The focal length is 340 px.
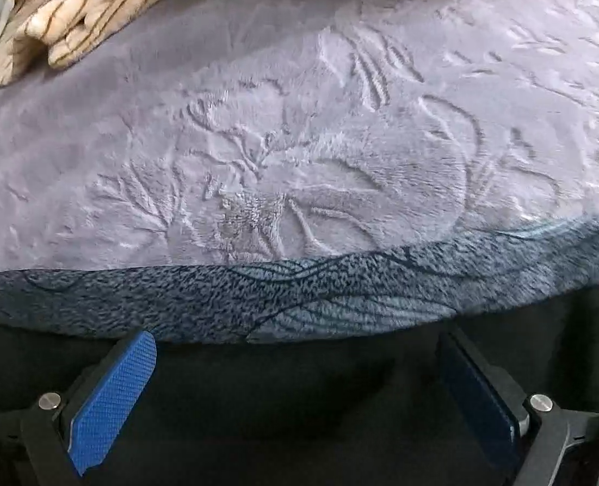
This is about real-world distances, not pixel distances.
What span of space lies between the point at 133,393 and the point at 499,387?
4.49 inches

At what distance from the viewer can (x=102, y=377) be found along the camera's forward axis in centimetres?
7.9

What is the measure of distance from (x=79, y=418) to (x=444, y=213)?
0.478 feet

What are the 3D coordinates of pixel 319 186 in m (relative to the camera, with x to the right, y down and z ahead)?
(0.009, -0.024, 0.139)

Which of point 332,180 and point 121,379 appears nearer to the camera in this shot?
point 121,379

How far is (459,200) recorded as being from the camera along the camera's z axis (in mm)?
131

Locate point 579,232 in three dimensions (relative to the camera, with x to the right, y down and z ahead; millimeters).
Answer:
(135, -4, 119)

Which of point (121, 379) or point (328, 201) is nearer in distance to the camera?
point (121, 379)

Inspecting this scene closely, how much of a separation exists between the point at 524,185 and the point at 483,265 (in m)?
0.042

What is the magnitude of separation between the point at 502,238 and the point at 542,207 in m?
0.027

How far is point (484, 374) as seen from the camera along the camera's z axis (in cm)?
7.9

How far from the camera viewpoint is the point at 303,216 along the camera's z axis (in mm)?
140

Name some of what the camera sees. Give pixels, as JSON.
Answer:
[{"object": "lilac blanket", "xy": [318, 134]}, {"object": "black pants", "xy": [291, 417]}]

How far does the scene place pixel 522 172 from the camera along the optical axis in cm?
12.7

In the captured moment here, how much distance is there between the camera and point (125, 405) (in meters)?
0.088

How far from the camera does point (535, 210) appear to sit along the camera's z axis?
0.124 meters

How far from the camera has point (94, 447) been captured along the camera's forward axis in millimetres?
62
